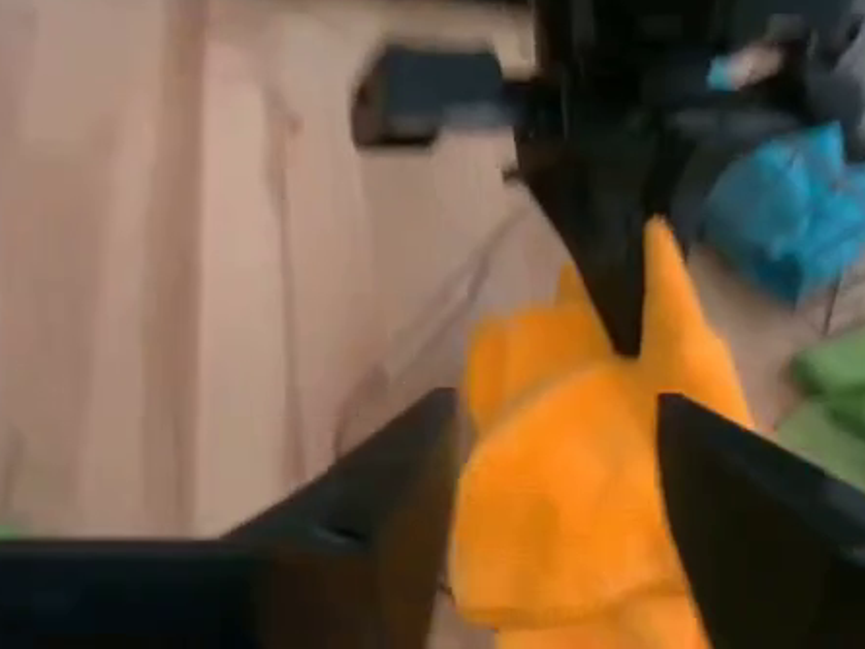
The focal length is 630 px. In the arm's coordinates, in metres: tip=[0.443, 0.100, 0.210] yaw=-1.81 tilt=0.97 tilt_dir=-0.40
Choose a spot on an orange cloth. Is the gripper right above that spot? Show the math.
Orange cloth: at (578, 475)
Spot straight below the gripper: (412, 601)
Offset right in the image ≈ 0.047 m
Offset up in the image ≈ 0.031 m
Image right, in the arm's axes = (cos(yaw), sin(yaw)) = (cos(-1.81), sin(-1.81)) = (-0.237, -0.972)
Image up, in the arm's axes = (-sin(yaw), cos(yaw)) = (0.972, -0.237)
Move = offset right · image right + offset up · image up = 0.047 · (-0.237, -0.972) + 0.031 · (0.972, -0.237) = (0.019, -0.053) m
Goal = tip + move = (0.443, 0.100) + (0.019, -0.053) = (0.462, 0.047) m
Distance to move = √(0.019² + (-0.053)²) = 0.056 m
Lined up (within 0.02 m)? 0.056 ≥ 0.02, so no
